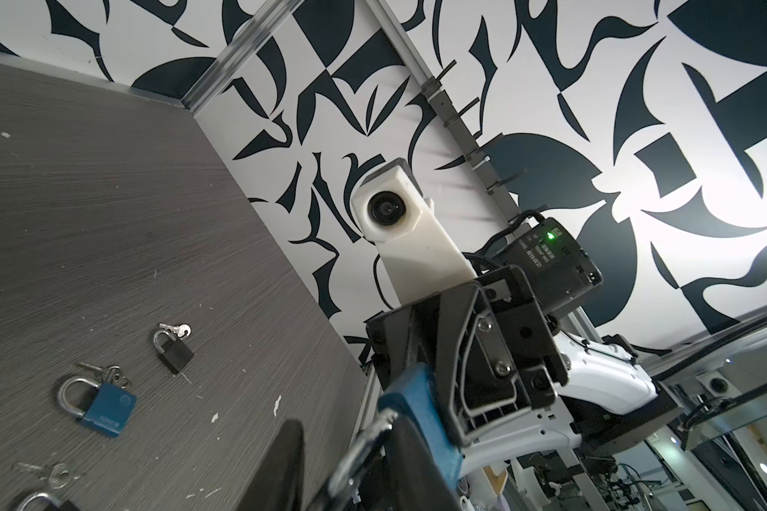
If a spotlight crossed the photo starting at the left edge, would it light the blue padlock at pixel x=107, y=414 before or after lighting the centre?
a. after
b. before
b. before
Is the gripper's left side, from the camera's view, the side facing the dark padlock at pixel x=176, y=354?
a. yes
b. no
a. yes
